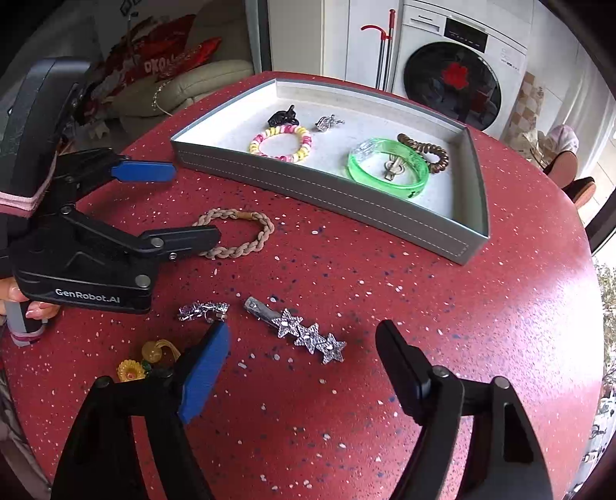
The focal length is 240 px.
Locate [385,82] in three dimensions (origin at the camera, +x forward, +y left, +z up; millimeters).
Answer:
(749, -359, 775)

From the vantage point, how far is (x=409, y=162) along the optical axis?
20.5 cm

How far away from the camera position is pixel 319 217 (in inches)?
6.97

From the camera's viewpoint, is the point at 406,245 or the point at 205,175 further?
the point at 205,175

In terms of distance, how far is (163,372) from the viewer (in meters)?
0.069

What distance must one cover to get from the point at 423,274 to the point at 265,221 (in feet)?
0.391

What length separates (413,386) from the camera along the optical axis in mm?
66

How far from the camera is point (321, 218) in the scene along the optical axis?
0.579 feet

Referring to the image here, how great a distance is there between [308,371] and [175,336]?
0.282ft

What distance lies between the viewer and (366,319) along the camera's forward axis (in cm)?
13.6

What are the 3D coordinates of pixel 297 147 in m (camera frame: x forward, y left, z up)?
(0.220, 0.005, 0.117)

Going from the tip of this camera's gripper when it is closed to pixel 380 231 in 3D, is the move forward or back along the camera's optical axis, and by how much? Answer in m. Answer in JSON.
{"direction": "forward", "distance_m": 0.040}

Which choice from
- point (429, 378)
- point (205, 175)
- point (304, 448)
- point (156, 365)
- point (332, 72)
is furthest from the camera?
point (332, 72)

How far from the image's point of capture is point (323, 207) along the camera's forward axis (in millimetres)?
180

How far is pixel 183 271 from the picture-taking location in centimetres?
15.5

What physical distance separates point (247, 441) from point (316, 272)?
113 millimetres

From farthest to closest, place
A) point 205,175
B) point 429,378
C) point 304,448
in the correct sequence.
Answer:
point 205,175 > point 304,448 > point 429,378

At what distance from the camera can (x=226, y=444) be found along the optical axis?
0.323ft

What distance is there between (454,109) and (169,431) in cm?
132.1

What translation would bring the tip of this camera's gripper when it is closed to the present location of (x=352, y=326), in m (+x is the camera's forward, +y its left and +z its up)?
(0.005, -0.029, -0.001)

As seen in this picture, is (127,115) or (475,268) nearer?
(475,268)

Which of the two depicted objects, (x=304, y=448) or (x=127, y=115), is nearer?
(x=304, y=448)

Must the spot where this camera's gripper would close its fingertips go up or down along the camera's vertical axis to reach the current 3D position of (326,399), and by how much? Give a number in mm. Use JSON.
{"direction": "down", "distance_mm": 38}

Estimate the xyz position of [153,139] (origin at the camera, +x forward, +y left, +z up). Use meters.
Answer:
(0.278, 0.230, 0.191)

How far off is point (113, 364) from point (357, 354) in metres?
0.167

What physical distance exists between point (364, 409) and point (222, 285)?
0.116 metres

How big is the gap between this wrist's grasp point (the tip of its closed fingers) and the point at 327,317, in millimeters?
17
